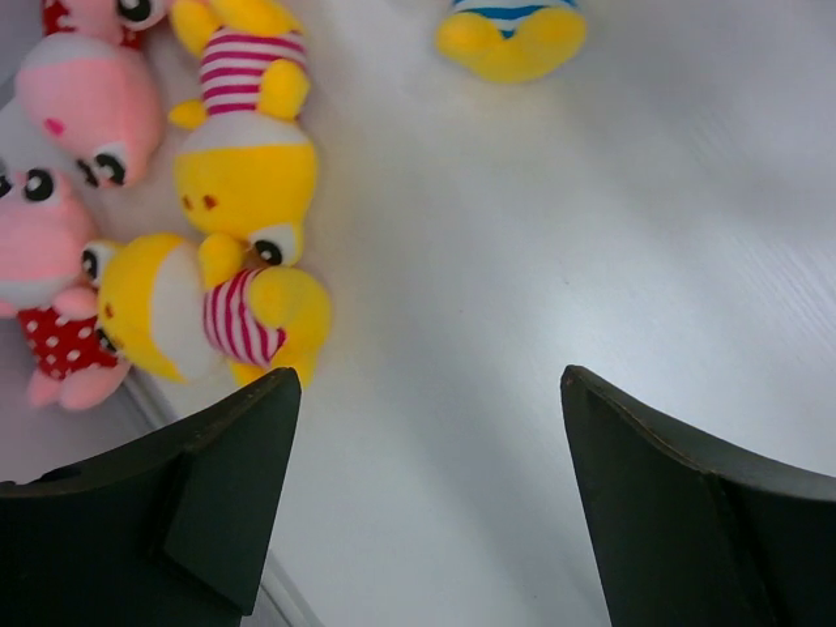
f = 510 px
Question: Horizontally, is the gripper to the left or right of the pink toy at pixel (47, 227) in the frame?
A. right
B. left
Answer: A

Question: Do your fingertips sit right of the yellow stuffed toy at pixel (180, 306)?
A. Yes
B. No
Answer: A

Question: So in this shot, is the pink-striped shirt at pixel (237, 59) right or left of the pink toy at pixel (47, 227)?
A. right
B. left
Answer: A

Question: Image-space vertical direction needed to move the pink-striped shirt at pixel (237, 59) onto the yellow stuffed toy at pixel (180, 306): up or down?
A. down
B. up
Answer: A

